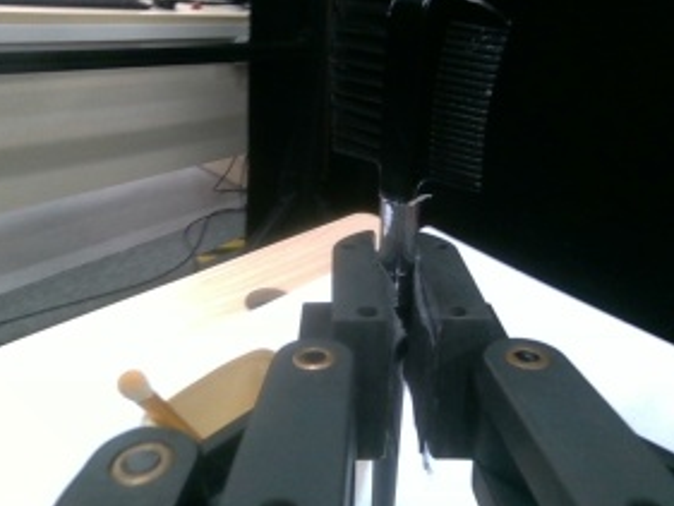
Tell me the depth offset from the wooden handle seen at (135, 384) to the cup seen at (219, 392). In inches, please. Round it. Spell it out.
Answer:
two inches
Find the distance between the spot at pixel (1, 375) and the camera. In inches, please. Round it. Spell it out.
Answer:
fifteen inches
Give the 3D distance separating the spot at pixel (550, 106) and the wooden handle seen at (135, 384). In inches, please. Round it. Spell it out.
Answer:
forty-three inches
